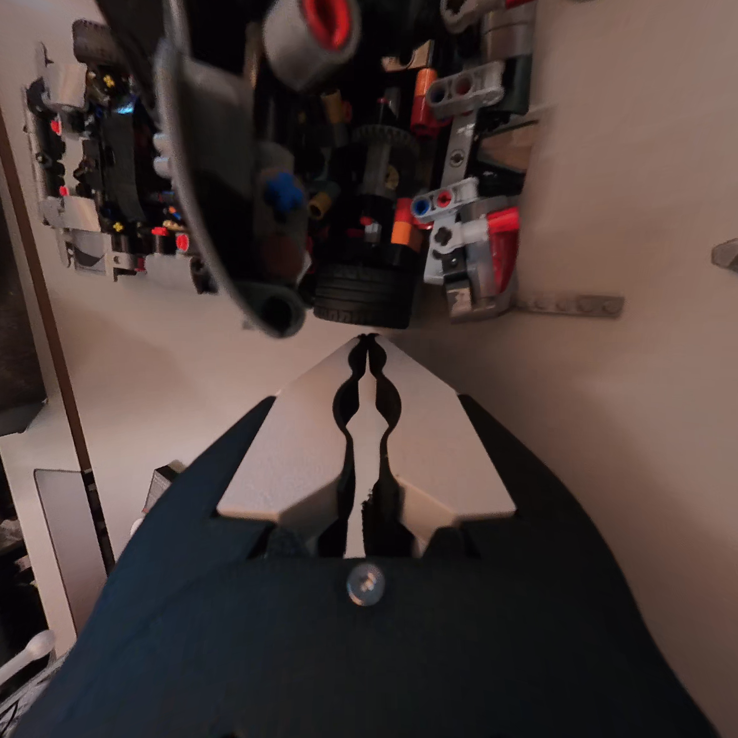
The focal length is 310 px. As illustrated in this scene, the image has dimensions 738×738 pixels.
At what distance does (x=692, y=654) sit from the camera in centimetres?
13.1

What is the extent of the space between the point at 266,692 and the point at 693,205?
0.585ft

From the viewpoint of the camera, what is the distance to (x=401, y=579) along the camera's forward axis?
0.163ft

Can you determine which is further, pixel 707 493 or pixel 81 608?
pixel 81 608

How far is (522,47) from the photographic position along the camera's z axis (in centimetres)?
9.8

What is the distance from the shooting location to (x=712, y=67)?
10.4 cm

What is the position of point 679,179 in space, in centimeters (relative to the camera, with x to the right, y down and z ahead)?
(11.2, -6.8, 11.1)

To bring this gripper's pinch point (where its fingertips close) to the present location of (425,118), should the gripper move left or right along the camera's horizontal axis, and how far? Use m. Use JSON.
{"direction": "right", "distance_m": 0.020}

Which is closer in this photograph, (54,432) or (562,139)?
(562,139)

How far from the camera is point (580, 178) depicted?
0.400 ft

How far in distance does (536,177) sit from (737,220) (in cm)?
6.8

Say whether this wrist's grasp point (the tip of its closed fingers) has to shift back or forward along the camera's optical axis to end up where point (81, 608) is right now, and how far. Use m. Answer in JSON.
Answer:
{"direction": "forward", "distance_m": 0.185}

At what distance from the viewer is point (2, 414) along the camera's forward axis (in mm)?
276

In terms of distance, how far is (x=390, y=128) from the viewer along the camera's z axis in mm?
108

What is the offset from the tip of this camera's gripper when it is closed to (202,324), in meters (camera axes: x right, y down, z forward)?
(-0.112, -0.015, 0.057)

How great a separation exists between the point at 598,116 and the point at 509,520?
0.490 feet

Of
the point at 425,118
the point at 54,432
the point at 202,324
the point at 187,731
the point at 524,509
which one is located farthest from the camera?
the point at 54,432

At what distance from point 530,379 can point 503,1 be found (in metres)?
0.13

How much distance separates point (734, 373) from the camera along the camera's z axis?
4.46 inches

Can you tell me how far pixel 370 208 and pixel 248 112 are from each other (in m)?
0.05

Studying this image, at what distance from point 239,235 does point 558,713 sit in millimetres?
95

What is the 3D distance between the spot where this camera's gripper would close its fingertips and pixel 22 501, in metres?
0.47

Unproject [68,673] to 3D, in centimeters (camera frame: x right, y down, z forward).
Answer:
(-4.2, 4.3, 4.3)

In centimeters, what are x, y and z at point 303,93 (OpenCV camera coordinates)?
(-1.5, -6.4, 7.3)

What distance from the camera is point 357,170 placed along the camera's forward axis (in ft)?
0.38

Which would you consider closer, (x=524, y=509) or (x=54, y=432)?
(x=524, y=509)

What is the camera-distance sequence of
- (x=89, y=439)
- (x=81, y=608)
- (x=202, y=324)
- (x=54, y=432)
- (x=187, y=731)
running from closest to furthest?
(x=187, y=731) < (x=202, y=324) < (x=89, y=439) < (x=54, y=432) < (x=81, y=608)
